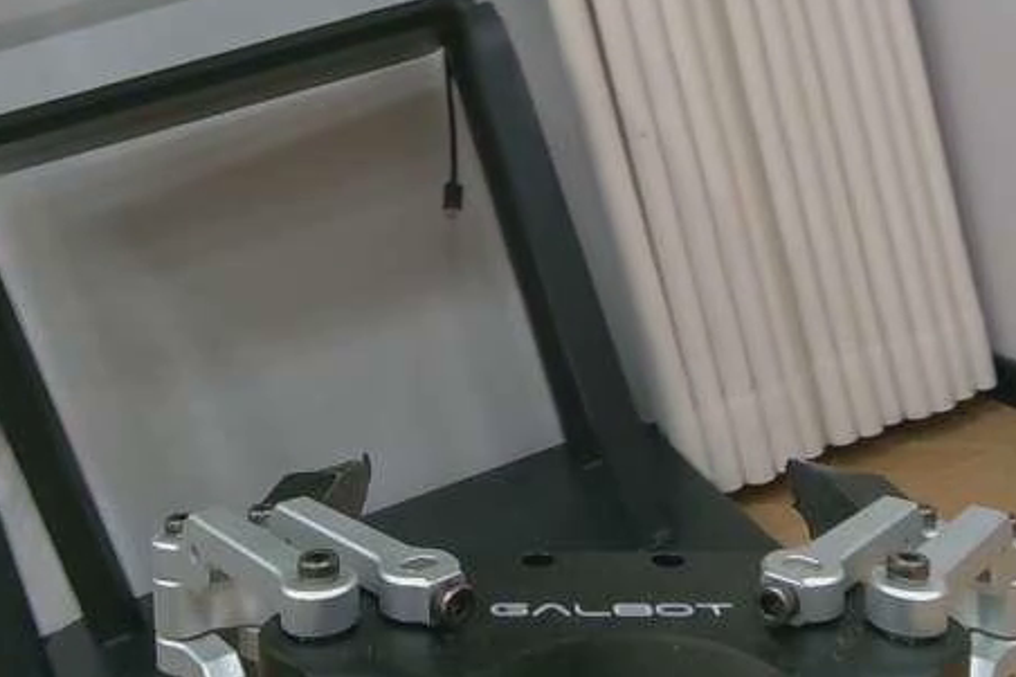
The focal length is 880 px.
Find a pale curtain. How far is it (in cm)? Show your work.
Position in the image: (729, 66)
Edges: (582, 116), (915, 31)
Size in pixels = sqrt((915 - 582)^2 + (116 - 31)^2) = 344 px
Physical size ≈ 37.1 cm
Distance = focal length * physical size / size in pixels = 880 * 37.1 / 344 = 94.9 cm
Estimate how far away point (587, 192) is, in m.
0.987
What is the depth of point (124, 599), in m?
0.887
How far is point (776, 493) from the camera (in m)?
0.954
